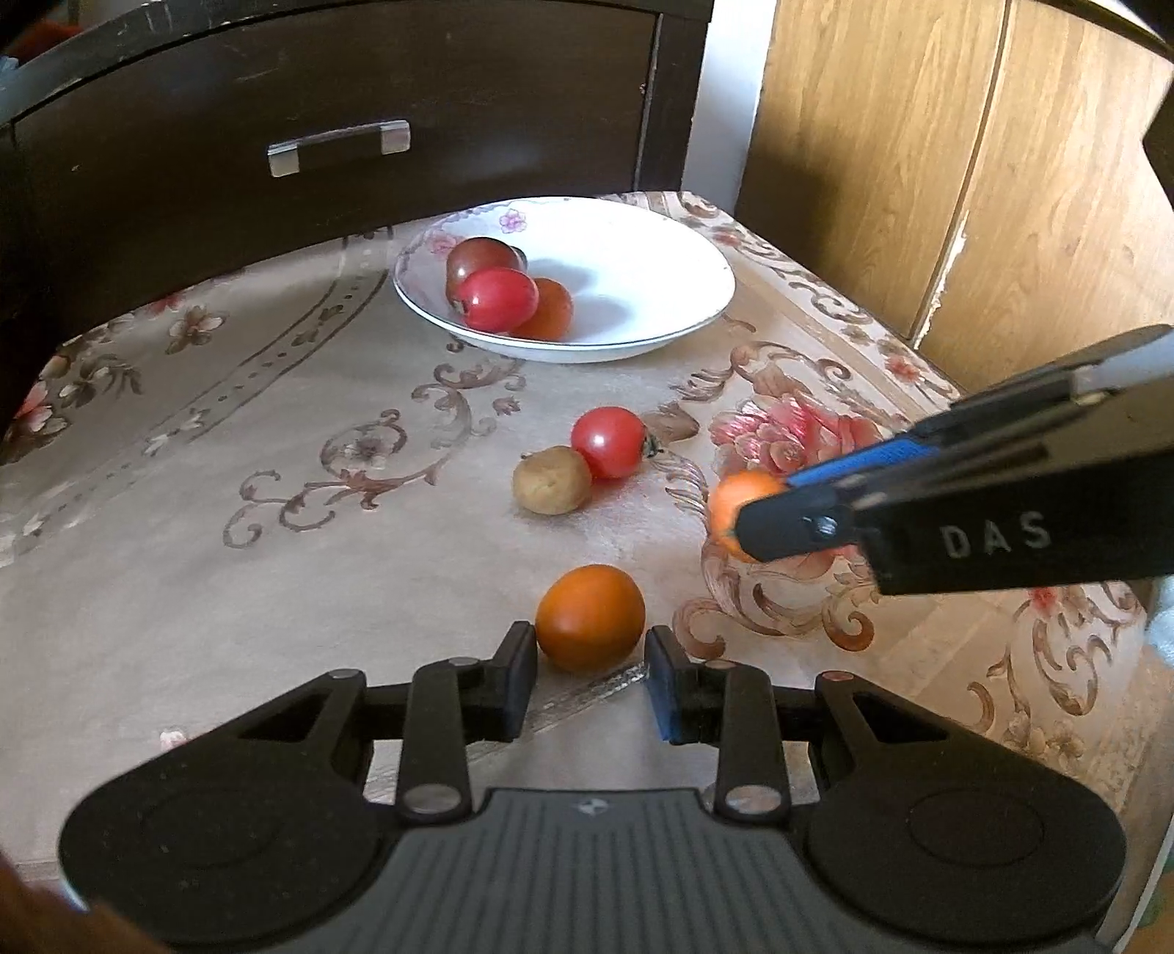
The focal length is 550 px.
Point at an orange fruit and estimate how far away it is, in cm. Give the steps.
Location: (588, 621)
Opposite edges: (536, 627), (644, 609)
Apparent span = √((644 − 536)² + (627 − 609)²) = 109 px
True span ≈ 3.1 cm
Distance = focal length × true span / apparent span = 550 × 3.1 / 109 = 15.6 cm
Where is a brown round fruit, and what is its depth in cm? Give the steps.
Location: (552, 481)
Opposite edges: (513, 495), (589, 469)
Apparent span = √((589 − 513)² + (495 − 469)²) = 80 px
True span ≈ 2.9 cm
Distance = focal length × true span / apparent span = 550 × 2.9 / 80 = 19.9 cm
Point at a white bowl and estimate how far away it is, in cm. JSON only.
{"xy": [646, 279], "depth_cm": 30.8}
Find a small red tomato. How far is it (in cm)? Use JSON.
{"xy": [499, 299], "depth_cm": 21.4}
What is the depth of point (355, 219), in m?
0.308
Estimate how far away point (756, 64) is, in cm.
69.3
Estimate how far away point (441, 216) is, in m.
0.337
